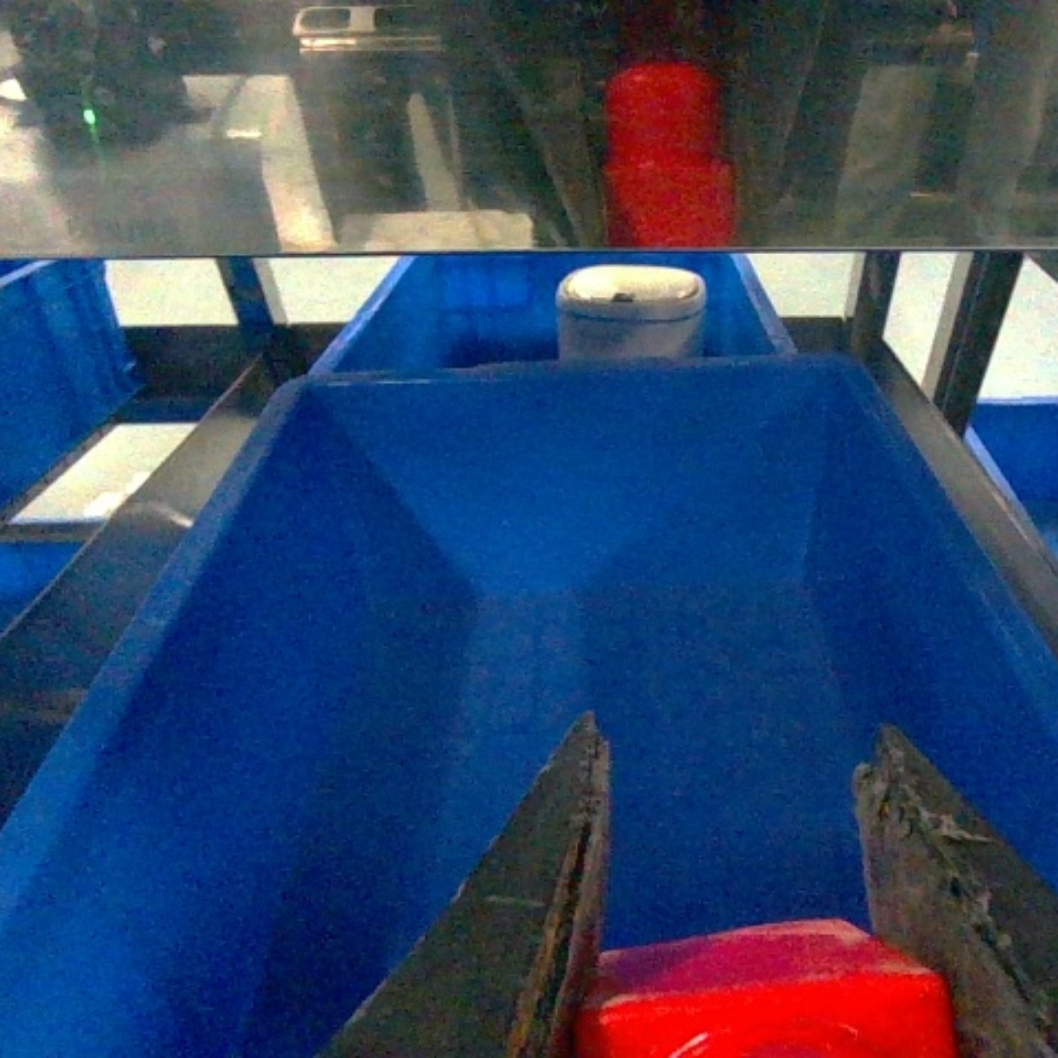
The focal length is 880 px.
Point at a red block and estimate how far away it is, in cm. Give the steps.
Position in the image: (763, 997)
Edge pixels: (591, 988), (946, 988)
Span in the image = 946 - 591 = 355 px
Actual span: about 3.1 cm
Depth = focal length * actual span / span in the image = 880 * 3.1 / 355 = 7.7 cm
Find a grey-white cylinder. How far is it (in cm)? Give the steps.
Position in the image: (629, 309)
Edge pixels: (558, 313), (704, 310)
Span in the image = sqrt((704 - 558)^2 + (313 - 310)^2) = 146 px
Actual span: about 13.3 cm
Depth = focal length * actual span / span in the image = 880 * 13.3 / 146 = 80.2 cm
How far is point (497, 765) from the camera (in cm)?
51.2
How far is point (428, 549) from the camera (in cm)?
60.4
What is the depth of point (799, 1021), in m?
0.071
